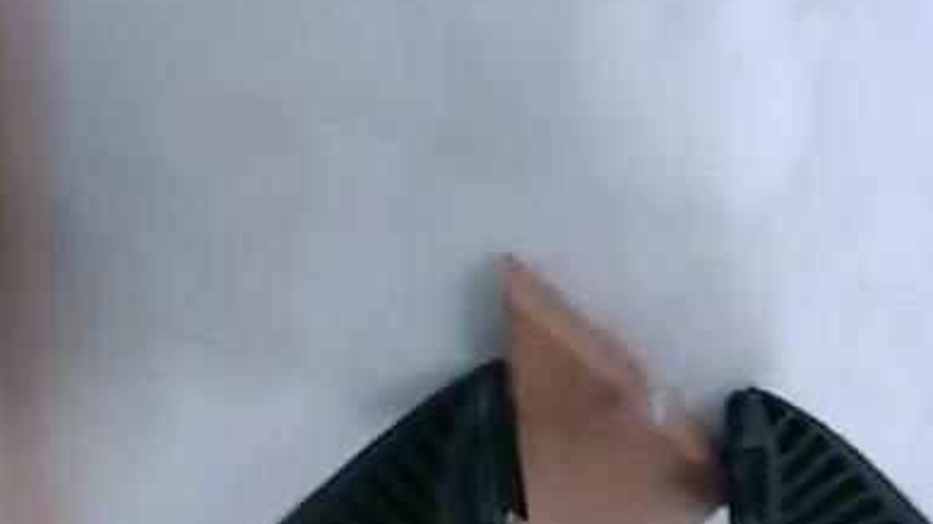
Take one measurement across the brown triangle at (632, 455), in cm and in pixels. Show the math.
Real size ~ 2.2 cm
Edges: (520, 461), (712, 451)
Apparent size = sqrt((712 - 520)**2 + (461 - 451)**2) = 192 px
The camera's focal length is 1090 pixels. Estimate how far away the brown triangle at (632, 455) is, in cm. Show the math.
Depth = focal length * real size / apparent size = 1090 * 2.2 / 192 = 12.5 cm
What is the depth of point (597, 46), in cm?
11.1
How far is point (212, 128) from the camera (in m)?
0.11
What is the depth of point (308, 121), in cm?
11.3
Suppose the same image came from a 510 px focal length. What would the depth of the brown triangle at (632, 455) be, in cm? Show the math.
Depth = focal length * real size / apparent size = 510 * 2.2 / 192 = 5.8 cm
